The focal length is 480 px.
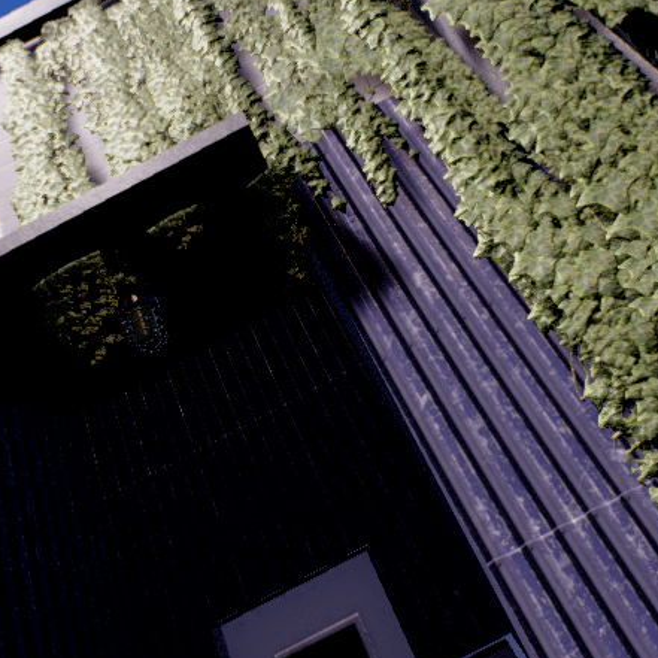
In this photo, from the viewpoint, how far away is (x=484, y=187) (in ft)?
9.09

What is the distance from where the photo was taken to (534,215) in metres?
2.62

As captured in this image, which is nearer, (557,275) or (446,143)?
(557,275)

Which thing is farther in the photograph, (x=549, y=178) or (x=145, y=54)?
(x=145, y=54)

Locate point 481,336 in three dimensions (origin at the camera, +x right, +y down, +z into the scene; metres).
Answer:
(0.82, 0.03, 2.61)

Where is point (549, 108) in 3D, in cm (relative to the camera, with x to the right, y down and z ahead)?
(121, -122, 260)

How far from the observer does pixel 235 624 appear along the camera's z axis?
440 centimetres

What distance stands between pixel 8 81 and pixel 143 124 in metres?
1.56

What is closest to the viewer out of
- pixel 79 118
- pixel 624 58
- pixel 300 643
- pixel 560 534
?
pixel 560 534

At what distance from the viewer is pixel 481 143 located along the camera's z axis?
9.24ft

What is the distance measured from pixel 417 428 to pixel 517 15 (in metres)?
2.51

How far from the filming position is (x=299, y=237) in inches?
115

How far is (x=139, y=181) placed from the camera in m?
2.70

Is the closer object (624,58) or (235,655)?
(624,58)

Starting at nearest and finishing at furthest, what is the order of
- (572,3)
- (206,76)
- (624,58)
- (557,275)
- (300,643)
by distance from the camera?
1. (557,275)
2. (624,58)
3. (572,3)
4. (206,76)
5. (300,643)

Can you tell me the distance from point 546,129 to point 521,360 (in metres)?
1.26

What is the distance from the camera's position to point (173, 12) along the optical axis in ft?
12.3

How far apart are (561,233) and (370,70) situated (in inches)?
67.8

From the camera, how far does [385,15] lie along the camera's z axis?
128 inches

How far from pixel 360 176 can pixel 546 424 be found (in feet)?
5.91

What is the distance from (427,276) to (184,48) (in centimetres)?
273

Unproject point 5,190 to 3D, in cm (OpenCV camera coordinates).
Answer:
(-252, -108, 355)

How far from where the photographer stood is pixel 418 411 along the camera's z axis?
255 cm
